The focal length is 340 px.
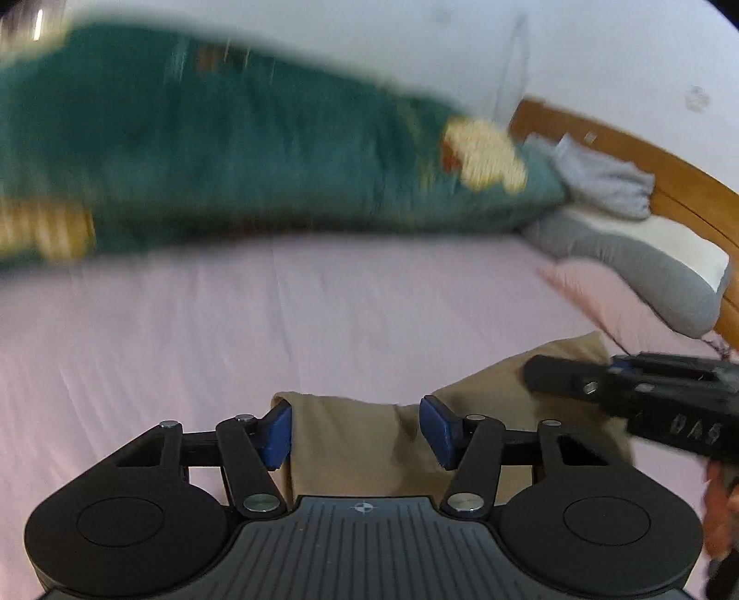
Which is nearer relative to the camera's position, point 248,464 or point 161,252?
point 248,464

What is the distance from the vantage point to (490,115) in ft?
4.121

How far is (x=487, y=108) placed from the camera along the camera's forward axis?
1.231 m

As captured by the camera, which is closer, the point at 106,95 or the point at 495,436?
the point at 495,436

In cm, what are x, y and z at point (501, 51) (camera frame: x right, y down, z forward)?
(57.6, -109.9, 107.4)

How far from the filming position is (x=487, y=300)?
57.6 centimetres

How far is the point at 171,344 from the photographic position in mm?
339

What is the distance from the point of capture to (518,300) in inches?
23.78

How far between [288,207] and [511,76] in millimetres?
1342

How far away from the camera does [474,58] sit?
1.073 metres

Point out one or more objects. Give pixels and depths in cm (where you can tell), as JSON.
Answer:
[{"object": "large green blanket", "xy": [230, 153], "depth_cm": 39.7}, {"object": "tan garment", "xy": [370, 443]}, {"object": "pink bedsheet", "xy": [230, 333], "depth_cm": 37.8}, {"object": "grey cloth", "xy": [605, 180], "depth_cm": 76.7}, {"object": "wooden headboard", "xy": [647, 162]}]

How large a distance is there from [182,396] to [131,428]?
0.203 ft

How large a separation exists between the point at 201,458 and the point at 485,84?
5.125 ft

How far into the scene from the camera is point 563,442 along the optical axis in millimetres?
80

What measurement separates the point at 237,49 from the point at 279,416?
0.710m

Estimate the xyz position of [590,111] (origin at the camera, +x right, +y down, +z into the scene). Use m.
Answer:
(0.881, -0.782, 0.973)

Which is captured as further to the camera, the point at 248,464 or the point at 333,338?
the point at 333,338

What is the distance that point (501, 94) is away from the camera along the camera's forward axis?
1206 mm
